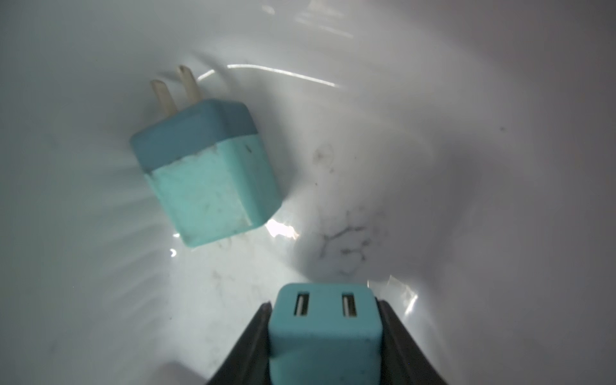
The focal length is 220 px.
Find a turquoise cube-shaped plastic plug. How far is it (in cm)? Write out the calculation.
Pixel: (326, 326)
Edge pixels: (268, 334), (382, 334)
Apparent size = 382 - 268 = 114 px
Actual size: about 3.7 cm
Distance from the camera = focal length * actual size / apparent size = 220 * 3.7 / 114 = 7.1 cm
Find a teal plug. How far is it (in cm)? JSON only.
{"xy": [200, 153], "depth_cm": 7.5}
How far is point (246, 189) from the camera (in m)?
0.080
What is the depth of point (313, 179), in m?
0.099
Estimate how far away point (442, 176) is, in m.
0.093
